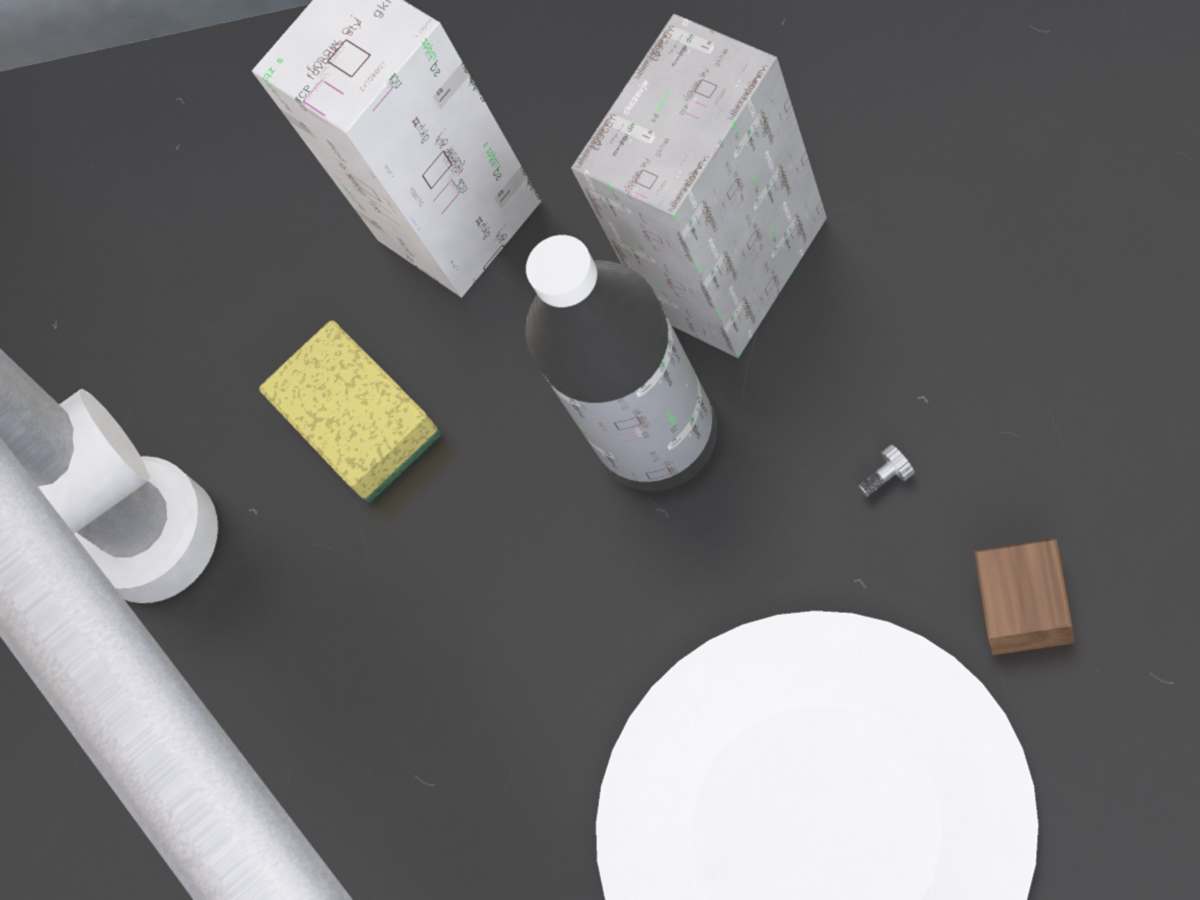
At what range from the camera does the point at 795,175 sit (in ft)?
3.57

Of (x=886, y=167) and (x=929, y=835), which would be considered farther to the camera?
(x=886, y=167)

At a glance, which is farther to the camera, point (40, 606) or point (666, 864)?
point (666, 864)

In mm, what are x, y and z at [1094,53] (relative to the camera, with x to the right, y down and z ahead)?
(274, -220, 1150)

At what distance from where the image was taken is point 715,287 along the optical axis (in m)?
1.06

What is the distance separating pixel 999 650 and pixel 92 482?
0.47 meters

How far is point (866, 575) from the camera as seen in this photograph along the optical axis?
107.2cm

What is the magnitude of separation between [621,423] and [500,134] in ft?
0.65

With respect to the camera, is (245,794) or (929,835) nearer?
(245,794)

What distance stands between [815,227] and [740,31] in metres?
0.14

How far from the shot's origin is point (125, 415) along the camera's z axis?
121.8cm

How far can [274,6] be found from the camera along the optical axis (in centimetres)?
147.1

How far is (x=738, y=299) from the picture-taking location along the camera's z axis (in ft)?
3.60

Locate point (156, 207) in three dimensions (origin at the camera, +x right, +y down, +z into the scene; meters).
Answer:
(-0.271, -0.148, 1.268)

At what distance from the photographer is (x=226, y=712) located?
3.713ft

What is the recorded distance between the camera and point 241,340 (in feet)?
3.99

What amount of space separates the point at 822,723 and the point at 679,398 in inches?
7.04

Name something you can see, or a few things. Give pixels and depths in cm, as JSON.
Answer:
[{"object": "sponge", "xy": [350, 411], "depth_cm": 114.8}, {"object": "block", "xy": [1024, 597], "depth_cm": 101.4}]
